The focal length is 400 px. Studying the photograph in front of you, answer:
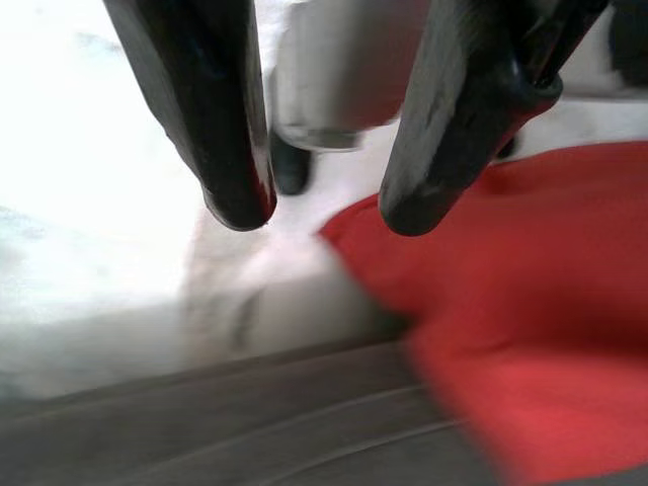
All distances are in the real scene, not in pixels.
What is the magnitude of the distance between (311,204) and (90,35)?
38.6 cm

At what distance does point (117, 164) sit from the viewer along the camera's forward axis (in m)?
0.573

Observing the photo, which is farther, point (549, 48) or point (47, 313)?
point (47, 313)

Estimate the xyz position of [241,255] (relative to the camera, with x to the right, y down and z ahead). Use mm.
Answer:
(-133, 22, 623)

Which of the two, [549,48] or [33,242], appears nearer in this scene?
[549,48]

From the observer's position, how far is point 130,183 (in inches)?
22.81

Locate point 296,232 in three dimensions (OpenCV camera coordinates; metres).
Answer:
(-0.048, -0.015, 0.633)

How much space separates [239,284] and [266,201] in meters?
0.561

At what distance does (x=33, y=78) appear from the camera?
21.37 inches

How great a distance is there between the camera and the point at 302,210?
2.065ft

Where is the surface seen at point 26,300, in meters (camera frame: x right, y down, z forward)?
(-0.438, 0.085, 0.580)

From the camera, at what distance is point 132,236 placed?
59.0 centimetres

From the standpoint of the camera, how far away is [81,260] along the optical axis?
58.3 centimetres

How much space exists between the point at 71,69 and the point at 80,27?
0.058m

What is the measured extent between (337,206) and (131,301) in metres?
0.347

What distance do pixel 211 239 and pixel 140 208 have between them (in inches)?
4.37

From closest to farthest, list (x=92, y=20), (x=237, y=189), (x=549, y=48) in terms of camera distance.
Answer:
(x=549, y=48), (x=237, y=189), (x=92, y=20)

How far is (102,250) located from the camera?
23.06 inches

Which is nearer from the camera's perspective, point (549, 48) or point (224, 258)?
point (549, 48)

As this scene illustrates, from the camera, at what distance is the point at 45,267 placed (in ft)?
1.894

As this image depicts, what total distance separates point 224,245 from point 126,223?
145 millimetres

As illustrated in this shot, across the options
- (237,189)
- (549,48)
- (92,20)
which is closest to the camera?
(549,48)

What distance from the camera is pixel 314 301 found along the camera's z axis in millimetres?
661
